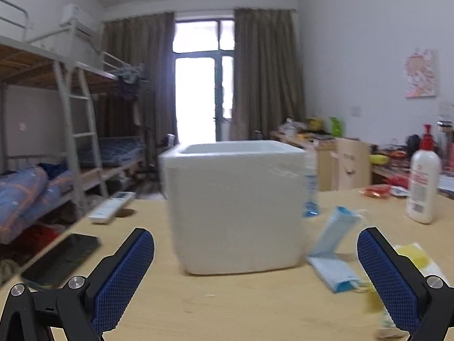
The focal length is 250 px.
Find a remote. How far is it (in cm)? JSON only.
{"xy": [111, 207], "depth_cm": 48.4}
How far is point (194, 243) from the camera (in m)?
0.29
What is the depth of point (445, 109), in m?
1.08
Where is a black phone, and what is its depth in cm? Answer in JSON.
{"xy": [61, 259], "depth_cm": 26.6}
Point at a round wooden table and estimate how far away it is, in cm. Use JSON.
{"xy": [237, 315], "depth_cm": 22.5}
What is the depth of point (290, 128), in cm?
295.6
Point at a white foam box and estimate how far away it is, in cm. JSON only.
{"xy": [239, 205], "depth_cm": 28.8}
